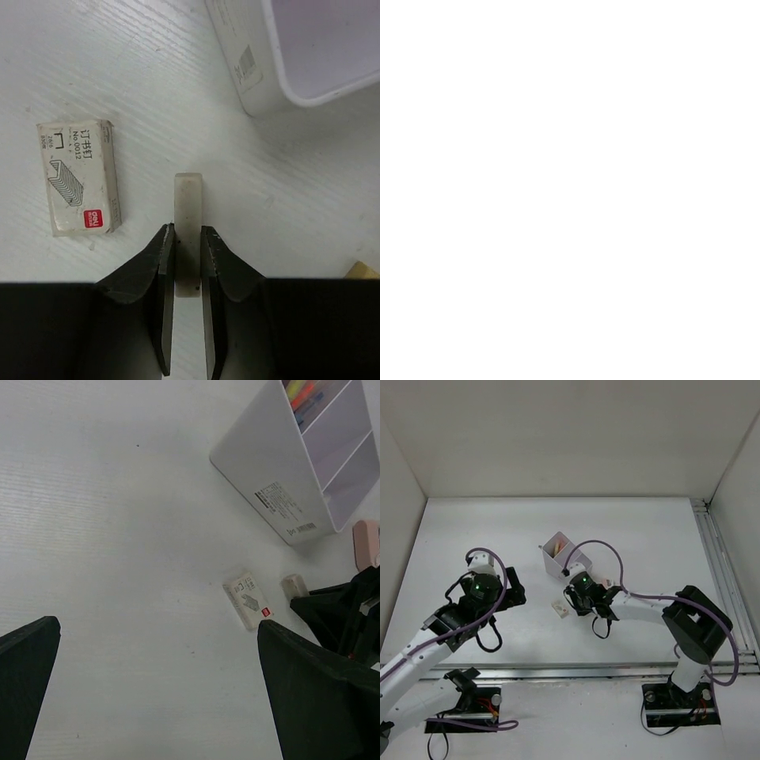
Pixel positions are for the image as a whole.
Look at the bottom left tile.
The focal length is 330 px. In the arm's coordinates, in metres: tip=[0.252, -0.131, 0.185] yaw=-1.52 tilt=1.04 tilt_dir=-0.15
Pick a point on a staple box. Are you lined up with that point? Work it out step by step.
Staple box: pixel (248, 601)
Going straight down, the gripper lands at: (106, 626)
Error right in the image: about 0.140 m
Error up in the image: about 0.027 m
Image right, in the arm's axes = (cos(yaw), sin(yaw)) = (cos(-1.52), sin(-1.52)) = (0.051, -0.999)
Image up, in the arm's axes = (-sin(yaw), cos(yaw)) = (0.999, 0.051)
Move = error right * image right + error up * image up = 0.140 * (0.051, -0.999) + 0.027 * (0.999, 0.051) = (0.034, -0.138) m
Target = tip + move = (0.252, -0.131) + (0.034, -0.138) = (0.286, -0.269) m
Length of the move = sqrt(0.034^2 + (-0.138)^2) = 0.142 m
Lined up (within 0.02 m)? 0.142 >= 0.02, so no
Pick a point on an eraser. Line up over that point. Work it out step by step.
Eraser: pixel (294, 584)
Going straight down, the gripper lands at: (106, 626)
Error right in the image: about 0.192 m
Error up in the image: about 0.044 m
Image right, in the arm's axes = (cos(yaw), sin(yaw)) = (cos(-1.52), sin(-1.52)) = (0.051, -0.999)
Image up, in the arm's axes = (-sin(yaw), cos(yaw)) = (0.999, 0.051)
Move = error right * image right + error up * image up = 0.192 * (0.051, -0.999) + 0.044 * (0.999, 0.051) = (0.054, -0.190) m
Target = tip + move = (0.252, -0.131) + (0.054, -0.190) = (0.306, -0.321) m
Length of the move = sqrt(0.054^2 + (-0.190)^2) = 0.198 m
Lined up before the move (within 0.02 m)? 0.198 >= 0.02, so no
